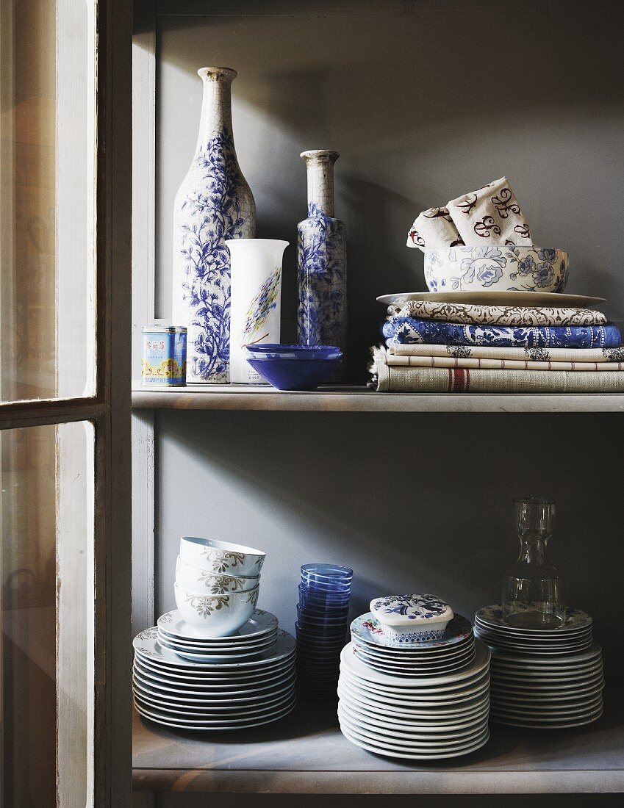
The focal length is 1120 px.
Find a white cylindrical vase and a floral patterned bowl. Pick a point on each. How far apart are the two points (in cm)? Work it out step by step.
White cylindrical vase: at (253, 300), depth ≈ 167.4 cm
Floral patterned bowl: at (495, 268), depth ≈ 165.7 cm
Difference across the image ≈ 36.3 cm
Depth difference = 167.4 − 165.7 = 1.7 cm
Distance = √(difference across the image² + depth difference²) = √(36.3² + 1.7²) = 36.3 cm
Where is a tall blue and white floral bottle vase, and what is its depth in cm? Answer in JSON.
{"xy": [209, 232], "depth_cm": 170.7}
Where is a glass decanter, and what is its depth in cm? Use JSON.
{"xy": [534, 571], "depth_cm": 174.4}
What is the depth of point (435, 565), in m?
1.880
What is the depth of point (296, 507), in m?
1.879
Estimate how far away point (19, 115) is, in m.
1.344
